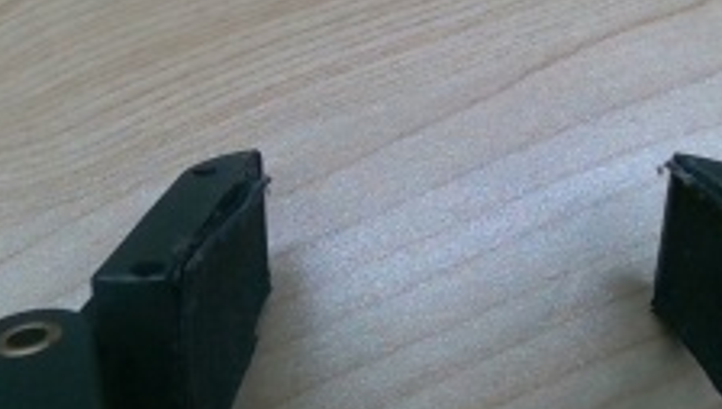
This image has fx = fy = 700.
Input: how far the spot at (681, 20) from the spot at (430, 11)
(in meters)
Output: Approximately 0.048 m.
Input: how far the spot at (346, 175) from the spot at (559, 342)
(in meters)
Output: Approximately 0.043 m.
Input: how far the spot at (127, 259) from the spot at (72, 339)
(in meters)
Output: Approximately 0.009 m.
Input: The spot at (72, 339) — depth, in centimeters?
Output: Approximately 6.5 cm.
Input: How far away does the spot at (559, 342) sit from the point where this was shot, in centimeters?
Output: I'd estimate 10.3 cm.
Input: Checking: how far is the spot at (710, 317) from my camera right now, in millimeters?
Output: Maybe 79 mm.
